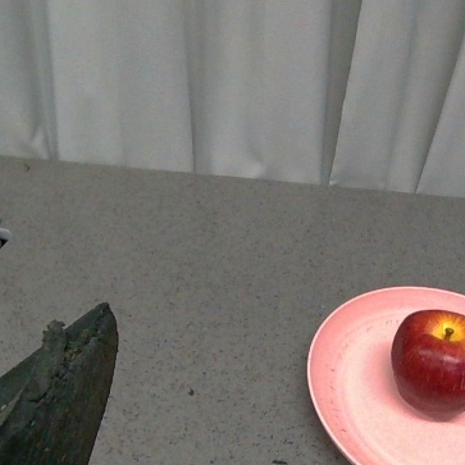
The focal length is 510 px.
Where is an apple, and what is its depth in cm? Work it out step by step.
Position in the image: (440, 350)
Endpoints: (441, 310), (441, 418)
Span in the image = 418 − 310 = 108 px
Actual span ≈ 8.3 cm
Distance from the camera = focal length × actual span / span in the image = 510 × 8.3 / 108 = 39.2 cm
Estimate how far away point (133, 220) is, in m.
0.639
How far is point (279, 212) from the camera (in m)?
0.675
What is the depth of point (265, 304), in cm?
52.3
